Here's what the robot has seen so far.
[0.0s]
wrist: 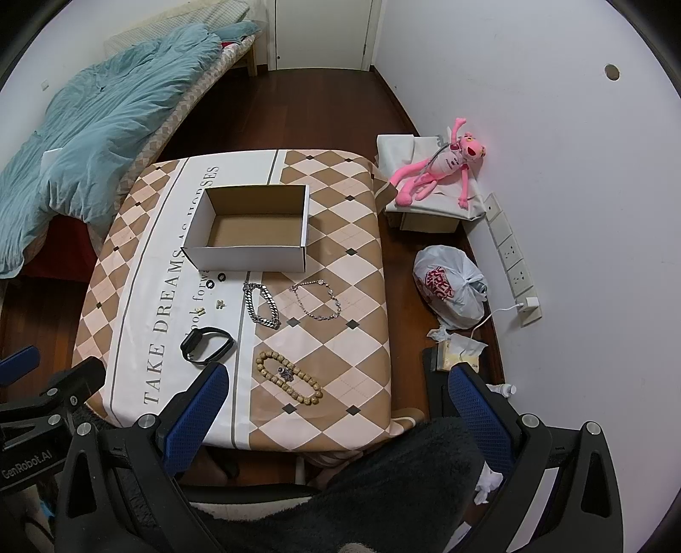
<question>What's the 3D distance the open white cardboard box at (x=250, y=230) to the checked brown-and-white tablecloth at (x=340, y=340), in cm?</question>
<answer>About 23.7 cm.</answer>
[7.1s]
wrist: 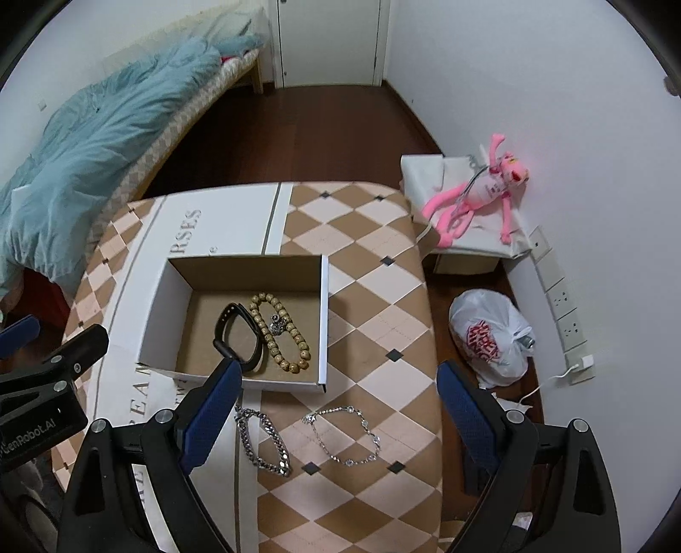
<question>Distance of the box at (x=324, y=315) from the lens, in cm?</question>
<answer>About 21.4 cm.</answer>
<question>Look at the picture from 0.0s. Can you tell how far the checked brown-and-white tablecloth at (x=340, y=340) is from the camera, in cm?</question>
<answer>About 36.1 cm.</answer>
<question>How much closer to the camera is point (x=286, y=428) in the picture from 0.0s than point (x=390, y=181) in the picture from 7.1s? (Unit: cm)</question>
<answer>79.4 cm.</answer>
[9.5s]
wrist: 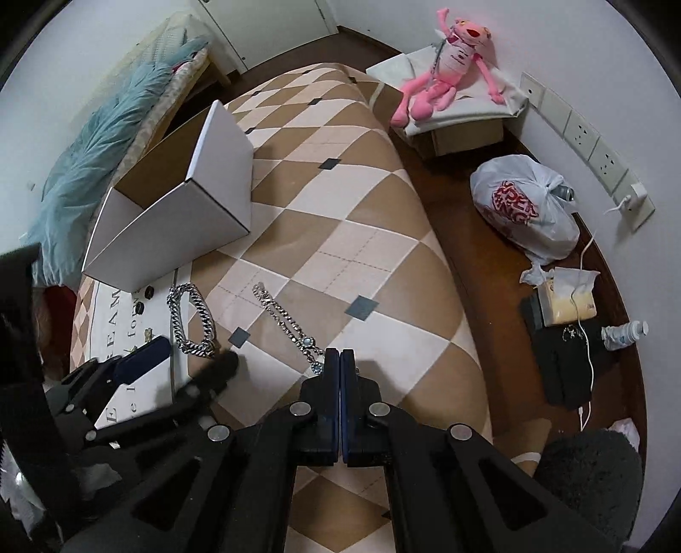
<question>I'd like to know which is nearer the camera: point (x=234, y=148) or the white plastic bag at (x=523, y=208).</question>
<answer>Point (x=234, y=148).</answer>
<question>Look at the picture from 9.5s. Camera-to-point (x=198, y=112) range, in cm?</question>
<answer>About 151.9 cm.</answer>
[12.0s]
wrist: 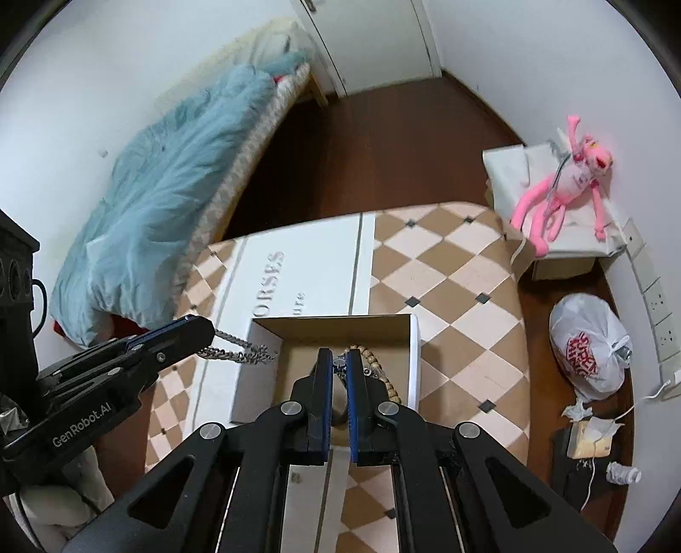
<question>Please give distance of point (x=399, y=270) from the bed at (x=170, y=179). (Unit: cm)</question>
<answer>About 62.5 cm.</answer>
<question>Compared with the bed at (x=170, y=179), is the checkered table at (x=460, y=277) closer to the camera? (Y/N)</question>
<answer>Y.</answer>
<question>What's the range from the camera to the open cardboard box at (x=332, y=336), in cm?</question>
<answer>About 29.2 cm.</answer>
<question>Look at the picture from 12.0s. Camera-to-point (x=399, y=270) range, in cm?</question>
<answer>About 32.6 cm.</answer>
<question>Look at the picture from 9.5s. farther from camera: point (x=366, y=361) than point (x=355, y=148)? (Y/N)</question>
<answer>N.</answer>
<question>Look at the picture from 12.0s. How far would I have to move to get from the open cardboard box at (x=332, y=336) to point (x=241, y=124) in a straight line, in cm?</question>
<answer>About 84.2 cm.</answer>
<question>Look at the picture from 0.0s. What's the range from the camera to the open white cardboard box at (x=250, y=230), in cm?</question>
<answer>About 42.2 cm.</answer>
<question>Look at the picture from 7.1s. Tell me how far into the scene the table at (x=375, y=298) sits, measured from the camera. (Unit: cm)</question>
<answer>About 30.2 cm.</answer>
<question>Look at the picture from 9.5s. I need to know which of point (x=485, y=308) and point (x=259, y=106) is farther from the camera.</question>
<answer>Point (x=485, y=308).</answer>
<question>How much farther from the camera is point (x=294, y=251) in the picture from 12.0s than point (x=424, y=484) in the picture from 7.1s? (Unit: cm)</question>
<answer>20.8 cm.</answer>
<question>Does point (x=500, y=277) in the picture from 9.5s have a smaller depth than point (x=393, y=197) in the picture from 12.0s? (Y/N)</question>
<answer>Y.</answer>
